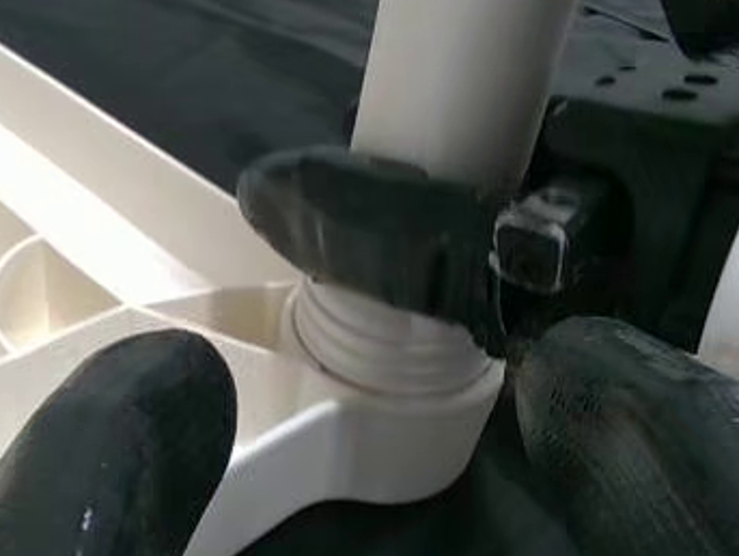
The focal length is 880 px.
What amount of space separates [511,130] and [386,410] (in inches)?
2.36

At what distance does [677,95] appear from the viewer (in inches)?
5.44

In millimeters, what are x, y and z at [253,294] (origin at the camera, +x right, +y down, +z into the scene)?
(-26, 4, 195)

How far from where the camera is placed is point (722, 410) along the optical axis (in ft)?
0.24

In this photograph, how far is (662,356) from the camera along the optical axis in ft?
0.28

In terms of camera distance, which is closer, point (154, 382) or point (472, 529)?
point (154, 382)

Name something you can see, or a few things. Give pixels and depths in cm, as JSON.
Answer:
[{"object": "collar", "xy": [391, 358], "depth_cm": 17.2}]

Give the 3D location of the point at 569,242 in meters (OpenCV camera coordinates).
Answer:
(0.027, -0.005, 0.125)

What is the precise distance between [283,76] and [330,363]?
0.833ft

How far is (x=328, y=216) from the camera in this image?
0.502 ft

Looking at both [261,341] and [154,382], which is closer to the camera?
[154,382]

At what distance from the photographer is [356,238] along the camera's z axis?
152mm

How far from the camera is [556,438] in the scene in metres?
0.09

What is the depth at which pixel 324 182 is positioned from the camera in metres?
0.15

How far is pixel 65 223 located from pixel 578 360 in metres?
0.17

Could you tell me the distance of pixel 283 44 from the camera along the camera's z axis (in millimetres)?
438

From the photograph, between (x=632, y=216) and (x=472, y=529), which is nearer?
(x=632, y=216)

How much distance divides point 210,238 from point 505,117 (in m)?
0.09
